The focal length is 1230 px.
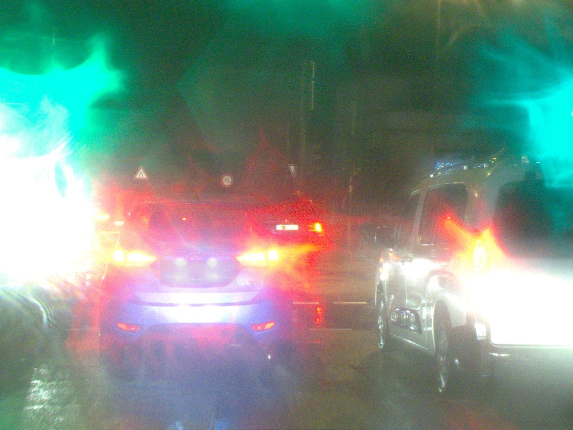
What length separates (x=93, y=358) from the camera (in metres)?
10.1

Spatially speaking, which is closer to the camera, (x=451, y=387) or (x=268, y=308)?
(x=451, y=387)

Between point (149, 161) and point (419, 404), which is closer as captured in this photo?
point (419, 404)

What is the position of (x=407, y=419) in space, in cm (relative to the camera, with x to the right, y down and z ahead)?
(85, 143, 867)

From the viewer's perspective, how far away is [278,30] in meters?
57.1

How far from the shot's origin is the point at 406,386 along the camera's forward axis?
33.6 feet

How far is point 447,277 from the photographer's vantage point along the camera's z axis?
31.1 ft

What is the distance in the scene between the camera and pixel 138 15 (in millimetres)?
58770

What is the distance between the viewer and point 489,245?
8.41 m

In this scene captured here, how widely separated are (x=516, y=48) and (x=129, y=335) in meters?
8.86

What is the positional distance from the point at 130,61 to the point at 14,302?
3971cm

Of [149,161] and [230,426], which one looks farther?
[149,161]

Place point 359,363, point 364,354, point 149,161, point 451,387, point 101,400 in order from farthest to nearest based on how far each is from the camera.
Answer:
1. point 149,161
2. point 364,354
3. point 359,363
4. point 101,400
5. point 451,387

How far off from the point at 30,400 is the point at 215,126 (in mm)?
45985

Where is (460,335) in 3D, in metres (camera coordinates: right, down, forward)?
(1.19, 0.81, 8.34)

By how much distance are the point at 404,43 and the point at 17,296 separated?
156 feet

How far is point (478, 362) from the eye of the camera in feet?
27.8

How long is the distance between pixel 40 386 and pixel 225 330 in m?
1.59

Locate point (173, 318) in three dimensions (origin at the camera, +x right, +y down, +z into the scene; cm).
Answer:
(-94, 85, 1017)

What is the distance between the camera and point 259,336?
10.3 meters

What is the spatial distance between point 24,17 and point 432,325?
420 inches

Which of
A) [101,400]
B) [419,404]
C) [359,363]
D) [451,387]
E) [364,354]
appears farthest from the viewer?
[364,354]

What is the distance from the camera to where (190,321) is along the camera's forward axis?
10.1m
